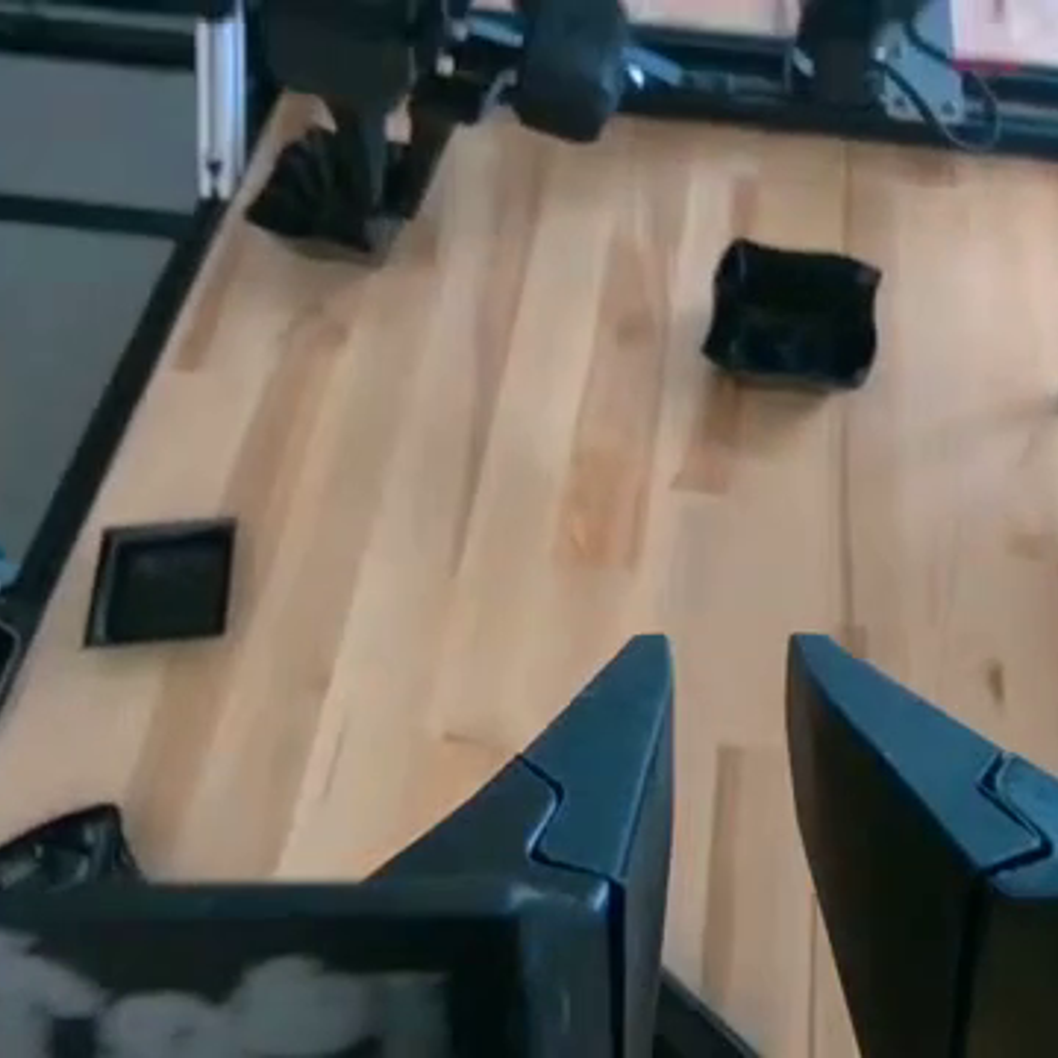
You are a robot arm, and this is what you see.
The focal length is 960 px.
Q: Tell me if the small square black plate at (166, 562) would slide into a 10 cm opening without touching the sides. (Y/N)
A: Y
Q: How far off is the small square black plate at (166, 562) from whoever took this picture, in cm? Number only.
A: 45.3
